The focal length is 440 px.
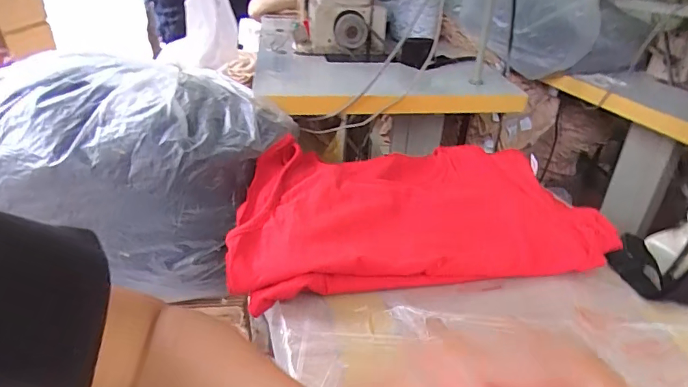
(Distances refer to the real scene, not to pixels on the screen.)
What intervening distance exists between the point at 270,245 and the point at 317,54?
2.012 feet

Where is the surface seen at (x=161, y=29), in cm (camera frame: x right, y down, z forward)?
(-85.4, -76.9, 215.4)

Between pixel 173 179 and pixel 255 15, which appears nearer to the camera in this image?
pixel 173 179

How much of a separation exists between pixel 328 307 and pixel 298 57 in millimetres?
715

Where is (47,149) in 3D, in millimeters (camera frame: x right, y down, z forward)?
(-407, -59, 634)

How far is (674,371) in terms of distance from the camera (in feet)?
1.38

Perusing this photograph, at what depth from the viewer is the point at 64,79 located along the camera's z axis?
710 mm

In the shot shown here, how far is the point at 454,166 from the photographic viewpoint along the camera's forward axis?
756 millimetres

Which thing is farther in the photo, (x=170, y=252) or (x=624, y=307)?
(x=170, y=252)

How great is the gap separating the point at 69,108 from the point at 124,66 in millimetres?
133

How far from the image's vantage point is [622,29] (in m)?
0.97

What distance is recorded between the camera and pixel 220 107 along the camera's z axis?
29.19 inches

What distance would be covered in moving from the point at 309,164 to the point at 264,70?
0.52 meters

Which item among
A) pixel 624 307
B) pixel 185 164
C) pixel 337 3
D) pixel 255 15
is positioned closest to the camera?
pixel 624 307

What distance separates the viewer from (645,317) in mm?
481

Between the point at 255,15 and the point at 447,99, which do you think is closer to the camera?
the point at 447,99

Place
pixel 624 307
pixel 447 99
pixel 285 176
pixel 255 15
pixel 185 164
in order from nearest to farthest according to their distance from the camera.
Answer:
1. pixel 624 307
2. pixel 185 164
3. pixel 285 176
4. pixel 447 99
5. pixel 255 15

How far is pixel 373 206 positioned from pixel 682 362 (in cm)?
41.1

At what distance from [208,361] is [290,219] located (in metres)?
0.35

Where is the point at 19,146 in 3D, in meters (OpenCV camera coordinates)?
(-0.445, -0.065, 0.637)

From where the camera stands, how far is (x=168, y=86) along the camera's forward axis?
717 millimetres

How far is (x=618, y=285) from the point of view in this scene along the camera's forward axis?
0.53 m

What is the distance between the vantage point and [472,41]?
1.10 metres
